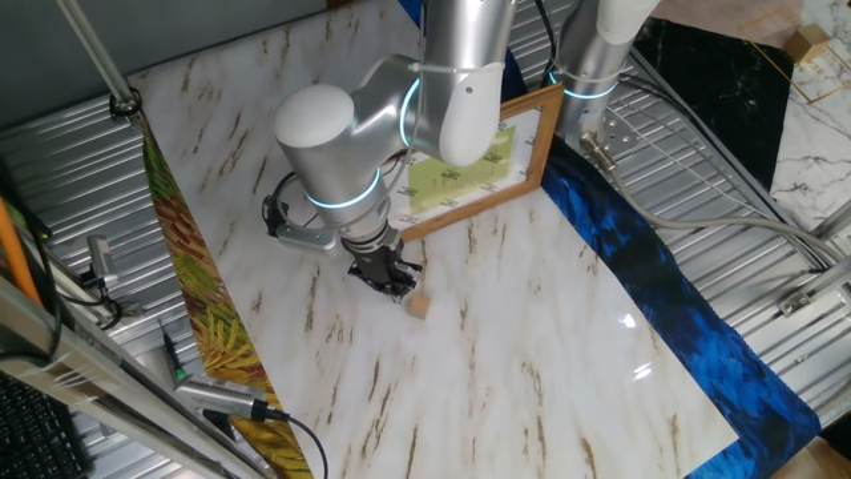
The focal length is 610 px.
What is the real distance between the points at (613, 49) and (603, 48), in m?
0.02
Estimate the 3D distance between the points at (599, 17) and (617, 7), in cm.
3.9
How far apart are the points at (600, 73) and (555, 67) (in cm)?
8.3
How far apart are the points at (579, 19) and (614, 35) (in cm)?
6.2
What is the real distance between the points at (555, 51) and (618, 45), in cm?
11.8
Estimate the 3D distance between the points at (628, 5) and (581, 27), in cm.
9.0
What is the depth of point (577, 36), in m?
0.98
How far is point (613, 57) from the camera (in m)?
1.00
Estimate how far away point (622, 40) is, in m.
0.97
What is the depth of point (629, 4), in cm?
88.7
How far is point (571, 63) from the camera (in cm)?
102.5
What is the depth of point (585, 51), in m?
0.99
